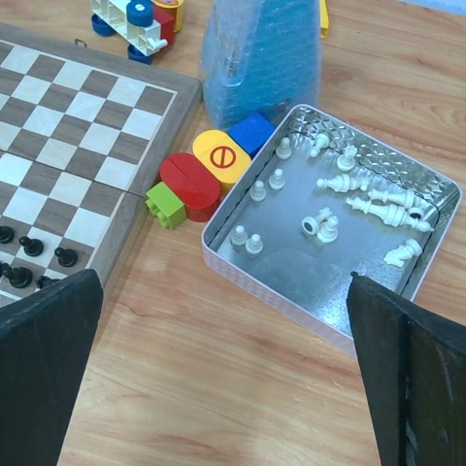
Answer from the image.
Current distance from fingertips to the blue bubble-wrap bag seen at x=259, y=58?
26.2 centimeters

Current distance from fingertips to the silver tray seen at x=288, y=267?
23.3 centimeters

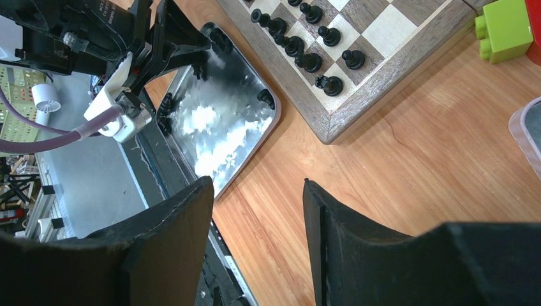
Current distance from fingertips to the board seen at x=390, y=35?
16.3 centimeters

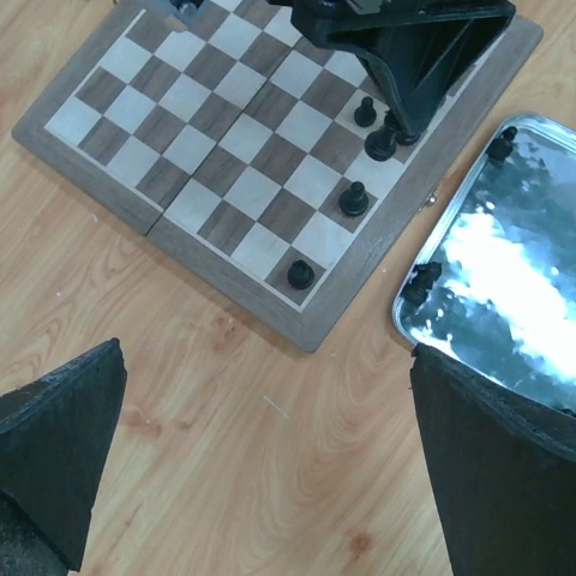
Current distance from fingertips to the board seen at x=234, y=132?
26.4 centimeters

